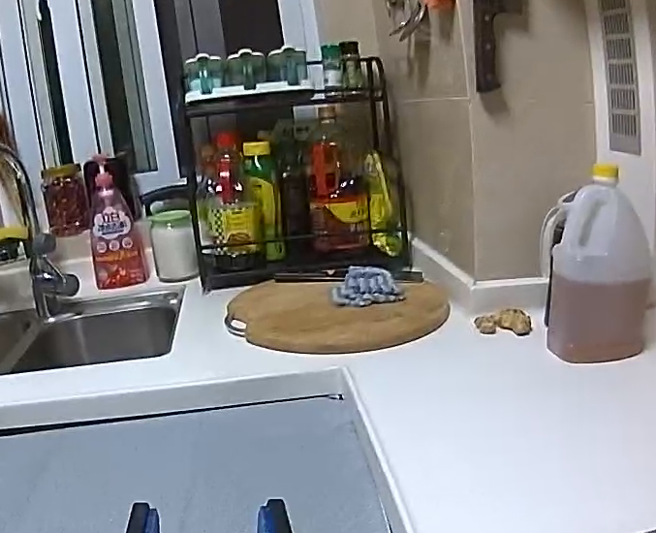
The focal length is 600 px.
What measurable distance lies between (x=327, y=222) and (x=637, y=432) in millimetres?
709

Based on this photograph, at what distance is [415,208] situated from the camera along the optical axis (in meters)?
1.116

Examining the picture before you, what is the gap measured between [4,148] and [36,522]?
2.375 feet

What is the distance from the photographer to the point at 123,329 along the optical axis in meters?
1.043

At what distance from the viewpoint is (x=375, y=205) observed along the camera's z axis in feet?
3.729

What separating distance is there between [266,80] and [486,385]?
69.6cm

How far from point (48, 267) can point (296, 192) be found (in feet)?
1.680

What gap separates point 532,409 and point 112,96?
1.104 metres

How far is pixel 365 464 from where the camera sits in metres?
0.602

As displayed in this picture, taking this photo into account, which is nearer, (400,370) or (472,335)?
(400,370)

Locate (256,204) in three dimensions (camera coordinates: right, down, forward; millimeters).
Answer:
(-132, -117, 1117)

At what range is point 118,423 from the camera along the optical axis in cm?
71.3

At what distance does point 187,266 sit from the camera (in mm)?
1192

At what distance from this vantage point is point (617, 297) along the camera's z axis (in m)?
0.696

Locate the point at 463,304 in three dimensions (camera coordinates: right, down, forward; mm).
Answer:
(210, 53, 901)

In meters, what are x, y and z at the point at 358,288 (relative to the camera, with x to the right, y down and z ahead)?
(0.046, 0.033, 0.919)

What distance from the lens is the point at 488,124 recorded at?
0.811 metres

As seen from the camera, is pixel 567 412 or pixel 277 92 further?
pixel 277 92

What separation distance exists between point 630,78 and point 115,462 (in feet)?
2.779

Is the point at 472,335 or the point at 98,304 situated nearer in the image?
the point at 472,335

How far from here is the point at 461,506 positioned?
465mm

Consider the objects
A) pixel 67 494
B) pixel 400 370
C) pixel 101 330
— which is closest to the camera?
pixel 67 494

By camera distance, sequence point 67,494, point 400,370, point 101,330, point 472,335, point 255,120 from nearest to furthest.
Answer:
point 67,494 → point 400,370 → point 472,335 → point 101,330 → point 255,120
